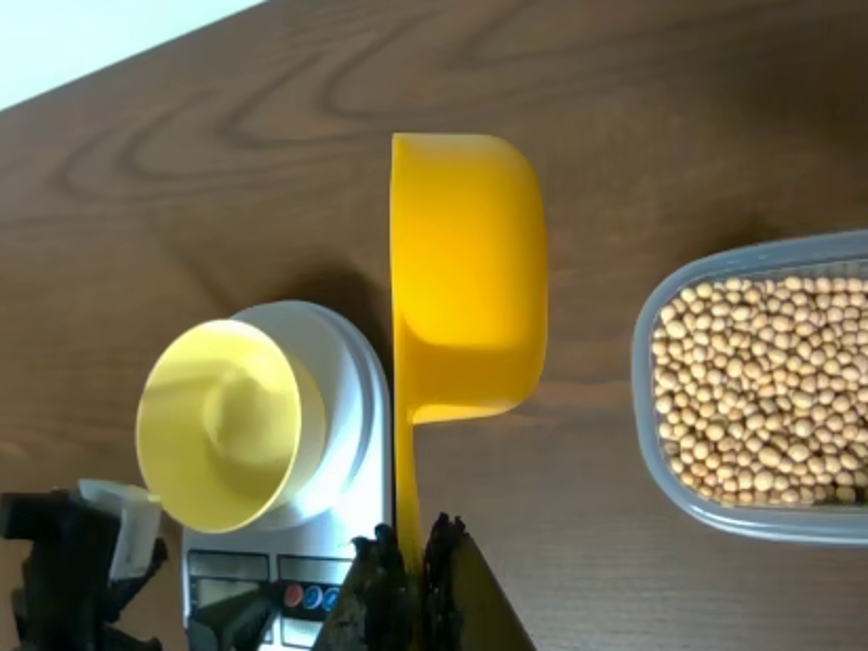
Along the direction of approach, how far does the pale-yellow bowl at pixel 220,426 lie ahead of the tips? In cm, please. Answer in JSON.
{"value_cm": 30}
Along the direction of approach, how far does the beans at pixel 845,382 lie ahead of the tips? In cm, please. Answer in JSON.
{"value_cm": 18}
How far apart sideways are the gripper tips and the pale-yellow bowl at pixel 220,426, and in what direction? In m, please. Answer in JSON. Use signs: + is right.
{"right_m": -0.11}
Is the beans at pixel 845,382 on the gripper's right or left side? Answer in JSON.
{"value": "right"}
